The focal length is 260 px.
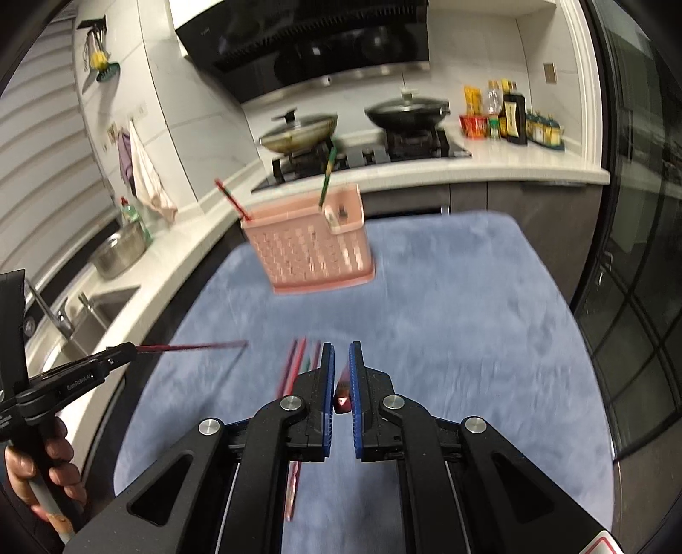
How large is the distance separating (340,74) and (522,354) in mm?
1185

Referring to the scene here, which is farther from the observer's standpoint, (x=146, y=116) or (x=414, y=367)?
(x=146, y=116)

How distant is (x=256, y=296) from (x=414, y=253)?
301 millimetres

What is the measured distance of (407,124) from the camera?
2.480 feet

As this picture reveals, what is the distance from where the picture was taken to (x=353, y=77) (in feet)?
2.883

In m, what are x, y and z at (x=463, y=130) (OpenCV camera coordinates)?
(0.519, -0.675, 0.910)

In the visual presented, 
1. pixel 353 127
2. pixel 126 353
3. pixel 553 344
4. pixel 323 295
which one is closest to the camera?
pixel 126 353

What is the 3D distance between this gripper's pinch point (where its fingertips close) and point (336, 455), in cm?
18.0

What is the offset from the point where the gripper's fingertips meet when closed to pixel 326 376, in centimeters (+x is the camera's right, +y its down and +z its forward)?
(-0.7, -0.4, -3.7)

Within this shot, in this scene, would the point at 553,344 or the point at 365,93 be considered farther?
the point at 365,93

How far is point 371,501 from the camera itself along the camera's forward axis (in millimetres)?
193

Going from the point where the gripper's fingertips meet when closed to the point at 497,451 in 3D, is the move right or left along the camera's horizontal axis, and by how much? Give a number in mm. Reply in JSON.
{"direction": "right", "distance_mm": 39}

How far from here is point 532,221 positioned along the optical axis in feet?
2.258

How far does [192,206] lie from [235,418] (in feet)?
2.587

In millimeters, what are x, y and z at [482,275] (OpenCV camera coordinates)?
(223, -18, 381)

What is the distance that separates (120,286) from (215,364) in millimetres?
534

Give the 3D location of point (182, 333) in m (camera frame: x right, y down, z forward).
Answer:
(-0.321, 0.092, 0.453)

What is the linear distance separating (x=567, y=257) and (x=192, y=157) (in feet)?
4.737

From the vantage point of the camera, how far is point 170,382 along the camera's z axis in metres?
0.362

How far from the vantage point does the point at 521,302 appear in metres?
0.321

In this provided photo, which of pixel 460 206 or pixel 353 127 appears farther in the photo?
pixel 353 127

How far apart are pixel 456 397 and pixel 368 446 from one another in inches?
9.45

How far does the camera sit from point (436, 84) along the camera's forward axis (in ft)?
2.892

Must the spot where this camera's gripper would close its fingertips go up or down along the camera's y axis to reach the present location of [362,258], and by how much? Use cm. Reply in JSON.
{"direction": "up", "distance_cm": 8.2}

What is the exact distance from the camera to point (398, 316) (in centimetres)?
36.4

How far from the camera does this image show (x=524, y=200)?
0.650 m

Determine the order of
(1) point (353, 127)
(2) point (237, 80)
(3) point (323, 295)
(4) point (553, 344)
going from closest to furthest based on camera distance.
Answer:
1. (4) point (553, 344)
2. (3) point (323, 295)
3. (2) point (237, 80)
4. (1) point (353, 127)
